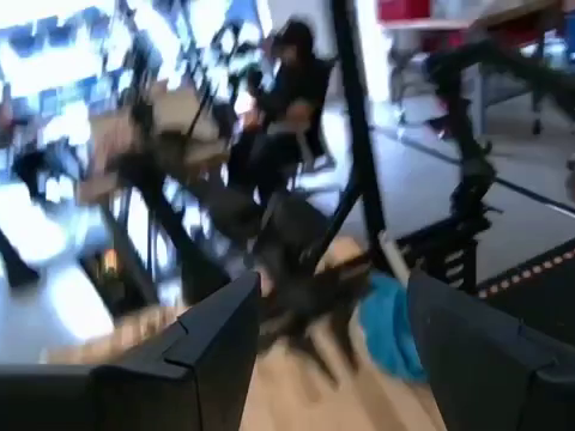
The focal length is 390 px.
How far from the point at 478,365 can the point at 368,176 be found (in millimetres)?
657

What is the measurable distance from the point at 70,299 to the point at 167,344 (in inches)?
112.10

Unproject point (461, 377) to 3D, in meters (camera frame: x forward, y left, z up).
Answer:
(0.074, -0.034, -0.032)

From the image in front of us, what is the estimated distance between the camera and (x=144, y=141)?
0.598 m

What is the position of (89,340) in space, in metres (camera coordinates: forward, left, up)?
(0.872, 0.442, -0.280)

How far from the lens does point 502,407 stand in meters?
0.062

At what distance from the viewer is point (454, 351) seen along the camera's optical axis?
77mm

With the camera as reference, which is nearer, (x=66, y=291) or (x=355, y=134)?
(x=355, y=134)

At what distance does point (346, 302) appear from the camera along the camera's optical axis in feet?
1.599

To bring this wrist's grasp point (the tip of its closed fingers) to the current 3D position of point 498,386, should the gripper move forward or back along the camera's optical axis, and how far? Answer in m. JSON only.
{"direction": "back", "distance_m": 0.046}

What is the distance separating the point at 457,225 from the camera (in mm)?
857

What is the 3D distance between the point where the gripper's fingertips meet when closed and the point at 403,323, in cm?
54.2

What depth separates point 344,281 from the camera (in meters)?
0.492

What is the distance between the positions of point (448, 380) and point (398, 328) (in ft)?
1.809

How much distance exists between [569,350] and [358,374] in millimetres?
619

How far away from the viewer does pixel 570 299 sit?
5.102 ft

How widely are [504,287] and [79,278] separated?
2616mm

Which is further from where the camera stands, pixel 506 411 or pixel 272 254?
pixel 272 254

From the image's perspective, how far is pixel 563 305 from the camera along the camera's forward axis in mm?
1536

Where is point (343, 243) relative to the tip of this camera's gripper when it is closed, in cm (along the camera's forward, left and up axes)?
(81.2, -12.0, -4.7)

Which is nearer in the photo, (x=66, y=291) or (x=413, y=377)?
(x=413, y=377)

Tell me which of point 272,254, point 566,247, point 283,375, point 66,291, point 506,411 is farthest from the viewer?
point 66,291

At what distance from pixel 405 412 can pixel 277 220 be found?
35.0 centimetres

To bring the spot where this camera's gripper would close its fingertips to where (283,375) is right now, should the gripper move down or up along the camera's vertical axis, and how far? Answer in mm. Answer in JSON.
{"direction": "down", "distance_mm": 256}

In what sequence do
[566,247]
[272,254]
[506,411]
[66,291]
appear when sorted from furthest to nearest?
[66,291]
[566,247]
[272,254]
[506,411]

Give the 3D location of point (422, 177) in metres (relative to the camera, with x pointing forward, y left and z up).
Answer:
(2.730, -0.960, 0.268)

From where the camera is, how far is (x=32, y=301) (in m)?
2.603
